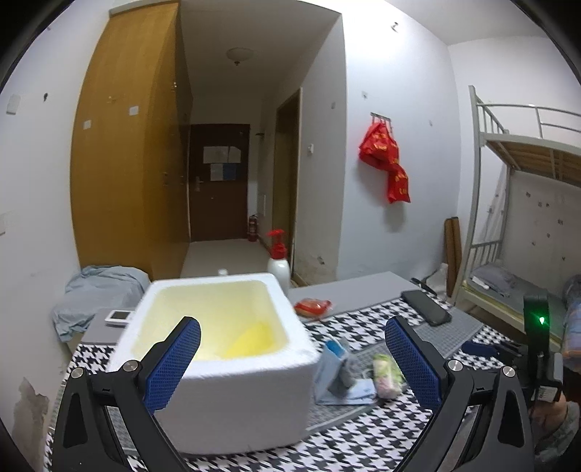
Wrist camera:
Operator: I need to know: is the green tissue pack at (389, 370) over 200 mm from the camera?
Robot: yes
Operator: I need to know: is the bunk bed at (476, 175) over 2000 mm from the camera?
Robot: no
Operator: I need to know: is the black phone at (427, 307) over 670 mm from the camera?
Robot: no
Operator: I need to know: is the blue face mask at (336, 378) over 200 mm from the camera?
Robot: yes
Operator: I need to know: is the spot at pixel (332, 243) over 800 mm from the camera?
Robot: yes
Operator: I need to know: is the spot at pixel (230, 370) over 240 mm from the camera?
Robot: no
